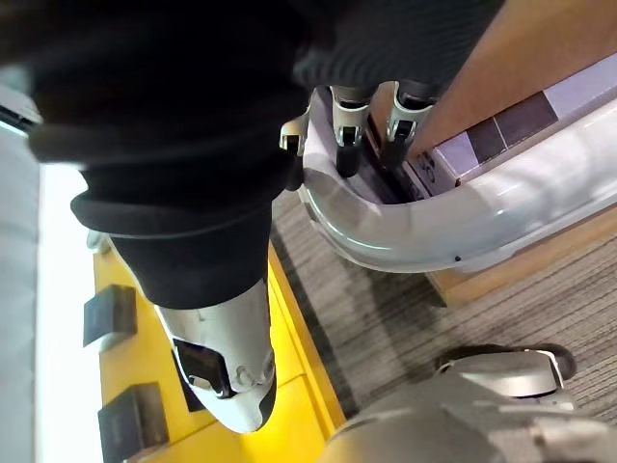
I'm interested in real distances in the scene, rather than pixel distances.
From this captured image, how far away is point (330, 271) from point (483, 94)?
568 millimetres

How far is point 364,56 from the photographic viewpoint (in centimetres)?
5.3

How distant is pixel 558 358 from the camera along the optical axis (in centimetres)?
46.9

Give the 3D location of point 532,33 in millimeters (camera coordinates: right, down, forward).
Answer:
(78, -72, 99)

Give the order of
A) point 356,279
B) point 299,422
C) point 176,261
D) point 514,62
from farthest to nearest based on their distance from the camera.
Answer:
point 356,279, point 299,422, point 514,62, point 176,261

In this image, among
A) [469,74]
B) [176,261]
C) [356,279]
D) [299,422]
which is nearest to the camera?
[176,261]

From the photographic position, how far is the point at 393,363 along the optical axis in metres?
0.578

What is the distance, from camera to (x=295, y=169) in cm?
14.1

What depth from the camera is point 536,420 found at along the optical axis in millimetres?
125

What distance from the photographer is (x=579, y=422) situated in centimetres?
12.5

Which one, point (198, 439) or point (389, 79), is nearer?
point (389, 79)

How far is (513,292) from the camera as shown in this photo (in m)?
0.520

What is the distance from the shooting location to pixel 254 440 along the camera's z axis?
44.1 cm

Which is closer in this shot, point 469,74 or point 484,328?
point 469,74

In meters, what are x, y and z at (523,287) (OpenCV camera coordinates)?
(0.386, 0.080, 0.515)

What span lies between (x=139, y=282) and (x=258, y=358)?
0.104ft

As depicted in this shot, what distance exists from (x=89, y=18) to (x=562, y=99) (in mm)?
170

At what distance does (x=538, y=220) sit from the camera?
0.346ft

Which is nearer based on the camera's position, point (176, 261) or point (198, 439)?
point (176, 261)

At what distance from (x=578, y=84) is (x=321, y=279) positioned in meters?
0.613

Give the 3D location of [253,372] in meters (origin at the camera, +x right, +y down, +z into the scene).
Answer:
(-0.012, 0.031, 0.070)

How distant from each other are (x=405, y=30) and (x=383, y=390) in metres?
0.631

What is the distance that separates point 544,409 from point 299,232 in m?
0.652
